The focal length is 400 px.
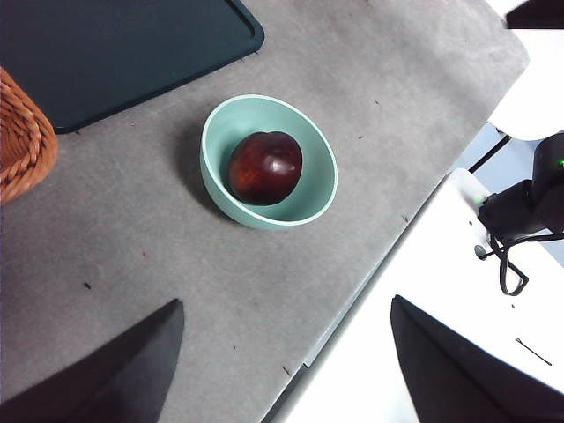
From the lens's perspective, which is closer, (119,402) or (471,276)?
(119,402)

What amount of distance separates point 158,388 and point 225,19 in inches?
16.64

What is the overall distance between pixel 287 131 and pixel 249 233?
102mm

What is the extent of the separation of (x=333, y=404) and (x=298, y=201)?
6.69 inches

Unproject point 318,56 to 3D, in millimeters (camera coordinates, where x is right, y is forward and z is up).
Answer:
(37, 493, 191)

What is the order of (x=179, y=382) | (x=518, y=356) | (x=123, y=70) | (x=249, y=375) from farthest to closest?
(x=518, y=356)
(x=123, y=70)
(x=249, y=375)
(x=179, y=382)

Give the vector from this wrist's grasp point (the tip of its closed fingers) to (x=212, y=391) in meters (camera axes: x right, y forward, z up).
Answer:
(-0.055, 0.161, -0.097)

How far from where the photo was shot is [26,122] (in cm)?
23.9

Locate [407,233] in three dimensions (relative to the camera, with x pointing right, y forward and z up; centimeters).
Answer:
(13.1, 44.1, -2.4)

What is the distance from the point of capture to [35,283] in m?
0.261

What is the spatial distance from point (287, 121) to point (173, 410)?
0.819 ft

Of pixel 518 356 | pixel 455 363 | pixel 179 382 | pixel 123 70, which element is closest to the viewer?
pixel 455 363

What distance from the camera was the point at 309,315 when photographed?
0.343 metres

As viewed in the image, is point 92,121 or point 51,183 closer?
point 51,183

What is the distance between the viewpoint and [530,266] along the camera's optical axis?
0.516 meters

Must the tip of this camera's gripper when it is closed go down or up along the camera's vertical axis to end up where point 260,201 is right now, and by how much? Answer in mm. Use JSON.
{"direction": "up", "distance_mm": 39}

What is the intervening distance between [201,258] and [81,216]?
9.2 centimetres

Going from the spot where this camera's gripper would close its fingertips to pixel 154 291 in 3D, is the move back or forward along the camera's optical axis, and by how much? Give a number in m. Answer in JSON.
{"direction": "forward", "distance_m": 0.170}

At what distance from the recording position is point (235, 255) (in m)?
0.335

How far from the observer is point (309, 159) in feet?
1.226

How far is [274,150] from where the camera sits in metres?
0.322

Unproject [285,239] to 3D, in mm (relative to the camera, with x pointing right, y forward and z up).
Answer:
(-3, 365, -25)

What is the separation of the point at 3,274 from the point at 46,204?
5.4 cm

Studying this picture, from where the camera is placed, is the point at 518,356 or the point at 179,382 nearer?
the point at 179,382

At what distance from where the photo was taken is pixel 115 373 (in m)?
0.082

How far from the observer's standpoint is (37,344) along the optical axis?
0.817 ft

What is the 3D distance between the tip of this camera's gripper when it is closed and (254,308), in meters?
0.208
